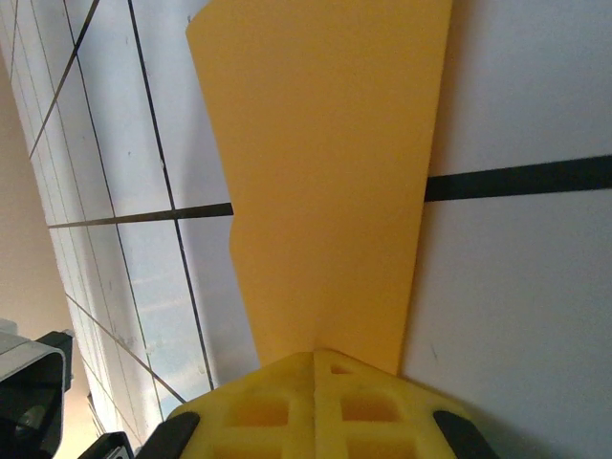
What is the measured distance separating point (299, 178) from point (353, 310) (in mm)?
31

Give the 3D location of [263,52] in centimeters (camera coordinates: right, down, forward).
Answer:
(-0.9, -4.0, 8.4)

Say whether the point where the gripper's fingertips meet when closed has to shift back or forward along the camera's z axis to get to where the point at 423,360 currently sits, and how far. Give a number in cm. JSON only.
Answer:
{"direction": "back", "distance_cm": 2.1}

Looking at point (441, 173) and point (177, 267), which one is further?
point (177, 267)

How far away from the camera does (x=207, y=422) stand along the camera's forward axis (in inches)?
2.41

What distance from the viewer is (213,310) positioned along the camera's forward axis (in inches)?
5.63

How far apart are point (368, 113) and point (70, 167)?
318 millimetres

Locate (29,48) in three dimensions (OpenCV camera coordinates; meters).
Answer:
(-0.246, -0.165, 0.333)

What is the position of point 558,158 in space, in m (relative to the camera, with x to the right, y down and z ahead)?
(0.032, -0.010, 0.048)

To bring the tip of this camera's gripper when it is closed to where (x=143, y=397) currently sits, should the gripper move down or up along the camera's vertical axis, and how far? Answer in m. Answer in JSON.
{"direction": "down", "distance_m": 0.088}

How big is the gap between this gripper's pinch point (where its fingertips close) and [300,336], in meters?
0.01

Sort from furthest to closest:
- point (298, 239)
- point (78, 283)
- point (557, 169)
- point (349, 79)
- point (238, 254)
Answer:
point (78, 283)
point (238, 254)
point (298, 239)
point (349, 79)
point (557, 169)

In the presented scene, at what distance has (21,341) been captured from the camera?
4.52 inches

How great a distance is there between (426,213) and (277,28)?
50mm

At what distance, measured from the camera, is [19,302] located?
58.0 cm

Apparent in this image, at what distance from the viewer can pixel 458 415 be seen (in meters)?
0.06

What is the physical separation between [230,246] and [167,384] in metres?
0.15

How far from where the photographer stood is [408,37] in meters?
0.06

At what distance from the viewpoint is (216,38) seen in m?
0.10

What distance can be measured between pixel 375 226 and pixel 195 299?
0.10 m

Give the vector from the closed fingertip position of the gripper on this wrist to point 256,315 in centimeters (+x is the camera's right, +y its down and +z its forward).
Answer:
(-1.6, -1.1, 1.8)

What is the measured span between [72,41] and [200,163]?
16.3 centimetres

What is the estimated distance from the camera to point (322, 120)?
7.6cm

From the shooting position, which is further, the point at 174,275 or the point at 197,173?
the point at 174,275

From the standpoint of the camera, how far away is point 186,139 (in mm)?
128

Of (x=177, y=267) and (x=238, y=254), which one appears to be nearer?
(x=238, y=254)

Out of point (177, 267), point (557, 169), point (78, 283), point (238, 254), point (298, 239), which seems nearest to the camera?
point (557, 169)
